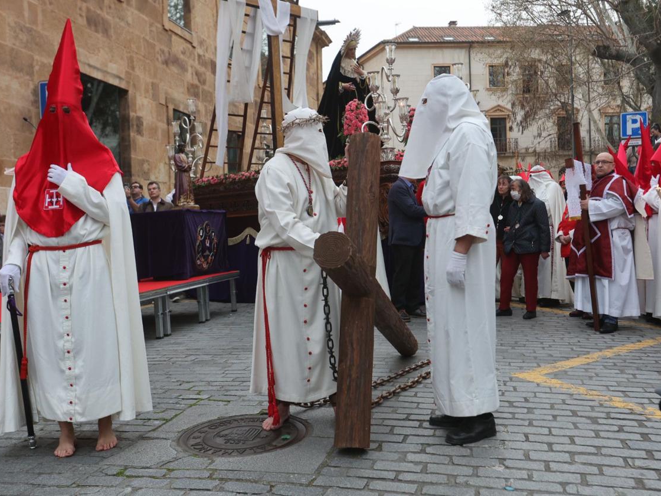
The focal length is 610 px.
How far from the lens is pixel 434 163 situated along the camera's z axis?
3816 mm

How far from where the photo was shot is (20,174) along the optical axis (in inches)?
152

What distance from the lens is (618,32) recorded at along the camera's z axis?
20.8 meters

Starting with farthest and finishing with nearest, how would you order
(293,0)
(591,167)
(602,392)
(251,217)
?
(293,0), (251,217), (591,167), (602,392)

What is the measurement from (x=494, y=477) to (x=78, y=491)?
2169 millimetres

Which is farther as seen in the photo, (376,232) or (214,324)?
(214,324)

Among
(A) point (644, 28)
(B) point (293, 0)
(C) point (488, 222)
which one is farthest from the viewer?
(A) point (644, 28)

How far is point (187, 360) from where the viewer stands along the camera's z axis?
6.31m

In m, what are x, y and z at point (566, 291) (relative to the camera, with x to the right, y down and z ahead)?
(3.78, 0.70, 9.76)

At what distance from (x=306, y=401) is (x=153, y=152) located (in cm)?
1270

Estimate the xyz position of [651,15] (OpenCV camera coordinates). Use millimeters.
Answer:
(10016, -7258, 19018)

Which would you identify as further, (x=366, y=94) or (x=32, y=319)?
(x=366, y=94)

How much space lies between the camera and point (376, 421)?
4.16 metres

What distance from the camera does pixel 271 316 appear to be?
3.97 meters

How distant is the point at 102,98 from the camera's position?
13.6m

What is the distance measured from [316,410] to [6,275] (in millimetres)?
2278

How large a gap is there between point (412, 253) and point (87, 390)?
5304mm

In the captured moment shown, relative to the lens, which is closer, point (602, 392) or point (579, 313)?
point (602, 392)

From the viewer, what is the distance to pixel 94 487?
3207 millimetres

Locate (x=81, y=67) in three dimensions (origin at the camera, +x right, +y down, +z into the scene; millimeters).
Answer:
(-5164, -3734, 12576)

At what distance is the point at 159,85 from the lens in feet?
51.4

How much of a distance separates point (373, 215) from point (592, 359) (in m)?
3.40

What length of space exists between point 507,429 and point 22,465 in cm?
298
